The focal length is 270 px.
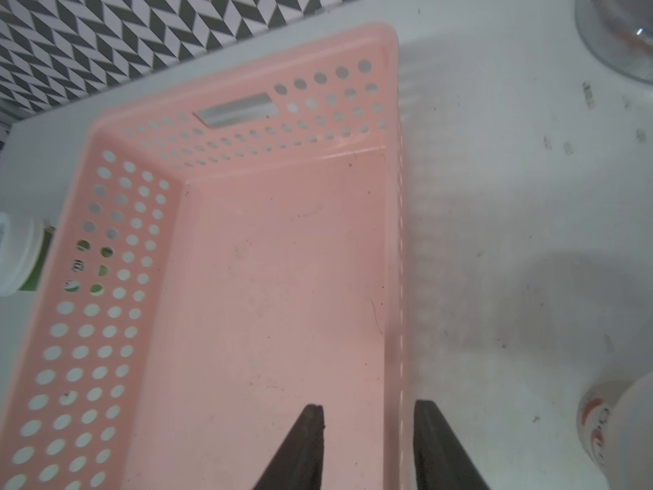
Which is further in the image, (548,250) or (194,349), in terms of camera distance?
(194,349)

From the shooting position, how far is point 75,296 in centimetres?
22.3

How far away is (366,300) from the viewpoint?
192 millimetres

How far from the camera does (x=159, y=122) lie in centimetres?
23.2

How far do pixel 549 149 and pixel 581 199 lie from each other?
0.126 feet

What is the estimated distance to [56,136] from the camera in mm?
425

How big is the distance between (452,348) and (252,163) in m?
0.22

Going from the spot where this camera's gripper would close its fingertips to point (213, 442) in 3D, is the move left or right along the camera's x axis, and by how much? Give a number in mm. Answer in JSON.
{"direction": "left", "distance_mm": 97}

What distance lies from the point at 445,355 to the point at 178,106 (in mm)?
250

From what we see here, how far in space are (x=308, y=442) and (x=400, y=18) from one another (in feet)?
1.06

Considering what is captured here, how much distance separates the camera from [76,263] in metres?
0.23

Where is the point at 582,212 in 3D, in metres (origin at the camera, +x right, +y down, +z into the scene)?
(0.163, -0.019, 0.162)

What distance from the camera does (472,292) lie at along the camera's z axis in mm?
172

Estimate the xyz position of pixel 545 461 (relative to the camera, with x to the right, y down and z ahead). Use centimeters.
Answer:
(11.9, 11.0, 13.5)

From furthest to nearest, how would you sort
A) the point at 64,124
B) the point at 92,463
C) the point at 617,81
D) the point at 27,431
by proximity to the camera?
the point at 64,124 → the point at 92,463 → the point at 27,431 → the point at 617,81

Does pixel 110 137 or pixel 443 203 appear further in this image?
pixel 110 137

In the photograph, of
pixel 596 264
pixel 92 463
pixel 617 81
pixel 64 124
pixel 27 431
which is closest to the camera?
pixel 596 264

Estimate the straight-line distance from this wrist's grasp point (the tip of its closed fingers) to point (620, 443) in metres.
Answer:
0.10

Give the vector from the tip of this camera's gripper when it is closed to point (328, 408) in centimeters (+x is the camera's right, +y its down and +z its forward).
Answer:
(-1.1, 4.8, 8.9)

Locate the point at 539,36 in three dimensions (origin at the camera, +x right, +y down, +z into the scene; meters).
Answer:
(0.166, -0.151, 0.206)

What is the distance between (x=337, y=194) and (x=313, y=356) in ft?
0.39

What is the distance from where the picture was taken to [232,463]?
196 mm

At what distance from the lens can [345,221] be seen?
217 mm

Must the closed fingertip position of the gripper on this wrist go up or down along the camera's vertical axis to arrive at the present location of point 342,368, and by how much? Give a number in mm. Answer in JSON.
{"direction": "down", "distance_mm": 25}

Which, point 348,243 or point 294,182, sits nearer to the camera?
point 348,243

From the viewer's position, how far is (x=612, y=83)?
0.18 meters

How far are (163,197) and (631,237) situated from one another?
14.36 inches
